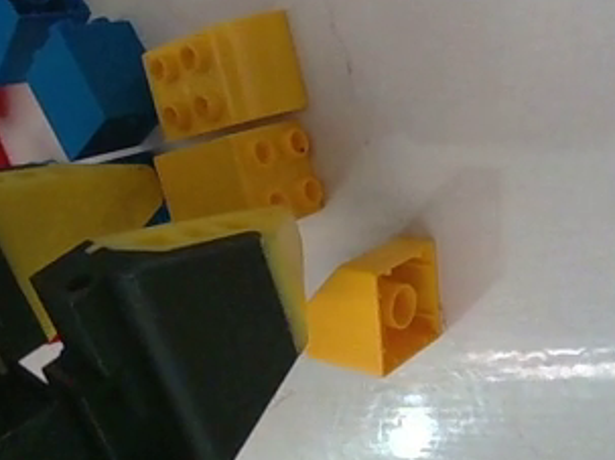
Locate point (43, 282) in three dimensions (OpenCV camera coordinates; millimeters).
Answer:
(-56, 11, 174)

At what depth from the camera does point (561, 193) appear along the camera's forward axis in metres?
0.206

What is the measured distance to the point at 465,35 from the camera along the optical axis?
21.1 cm

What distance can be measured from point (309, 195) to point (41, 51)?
11.4cm

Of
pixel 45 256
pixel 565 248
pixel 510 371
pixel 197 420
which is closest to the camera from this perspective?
pixel 197 420

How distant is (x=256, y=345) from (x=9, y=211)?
0.323 ft

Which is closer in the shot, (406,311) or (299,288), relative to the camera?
(299,288)

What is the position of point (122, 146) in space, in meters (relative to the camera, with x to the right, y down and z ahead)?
(-0.070, -0.032, 0.306)

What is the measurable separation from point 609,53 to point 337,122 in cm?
8.8

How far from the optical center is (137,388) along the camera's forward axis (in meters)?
0.177

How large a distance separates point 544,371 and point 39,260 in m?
0.155

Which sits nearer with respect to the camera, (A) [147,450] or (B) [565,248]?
(A) [147,450]

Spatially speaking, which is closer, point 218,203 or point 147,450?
point 147,450

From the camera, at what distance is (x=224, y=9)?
0.873 ft

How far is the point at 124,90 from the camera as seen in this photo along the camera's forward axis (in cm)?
28.4

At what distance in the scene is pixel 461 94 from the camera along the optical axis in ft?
0.710

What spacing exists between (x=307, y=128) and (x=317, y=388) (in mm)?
94

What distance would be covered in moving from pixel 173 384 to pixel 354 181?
0.098 metres

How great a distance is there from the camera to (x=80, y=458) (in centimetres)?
17.6

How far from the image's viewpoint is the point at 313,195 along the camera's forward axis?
0.254 meters

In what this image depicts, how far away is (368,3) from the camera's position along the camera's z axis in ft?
0.749

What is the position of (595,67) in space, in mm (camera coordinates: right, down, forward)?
(71, -40, 190)

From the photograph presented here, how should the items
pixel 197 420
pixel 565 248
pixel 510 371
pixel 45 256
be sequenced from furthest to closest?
pixel 45 256, pixel 510 371, pixel 565 248, pixel 197 420
